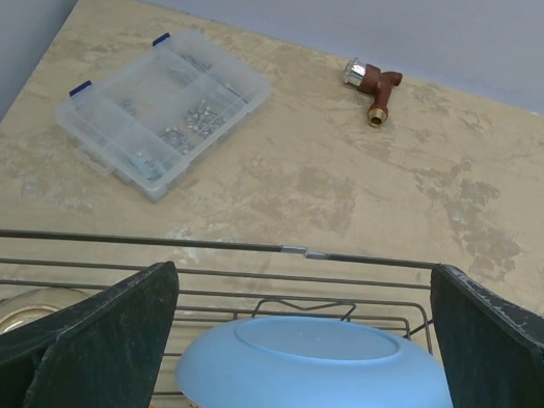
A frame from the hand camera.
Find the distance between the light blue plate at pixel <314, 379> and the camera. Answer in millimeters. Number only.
253
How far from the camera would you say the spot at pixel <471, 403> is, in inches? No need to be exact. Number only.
4
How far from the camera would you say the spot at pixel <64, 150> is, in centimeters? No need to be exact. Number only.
50
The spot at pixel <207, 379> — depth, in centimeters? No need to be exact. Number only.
27
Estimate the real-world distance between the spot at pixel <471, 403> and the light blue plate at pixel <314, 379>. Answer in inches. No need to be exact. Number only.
6
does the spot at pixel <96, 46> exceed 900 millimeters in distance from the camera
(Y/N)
N
